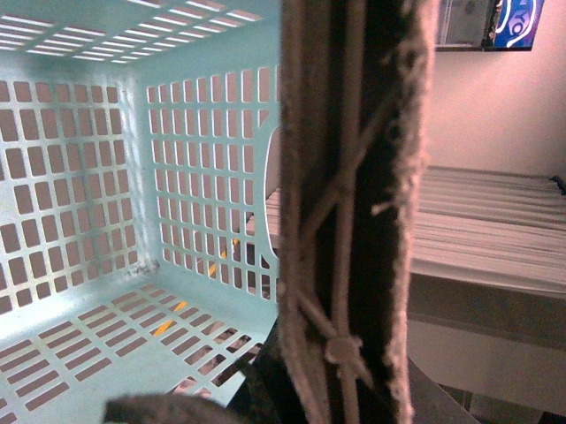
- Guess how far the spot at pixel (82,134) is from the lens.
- Somewhere near 29.0 cm.
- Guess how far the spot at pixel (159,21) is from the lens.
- Somewhere near 20.7 cm.
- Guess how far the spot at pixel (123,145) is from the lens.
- Somewhere near 32.3 cm.
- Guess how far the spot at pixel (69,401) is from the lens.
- Somewhere near 23.3 cm.
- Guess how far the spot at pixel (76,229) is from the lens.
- Somewhere near 30.4 cm.
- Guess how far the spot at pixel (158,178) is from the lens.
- Somewhere near 33.9 cm.
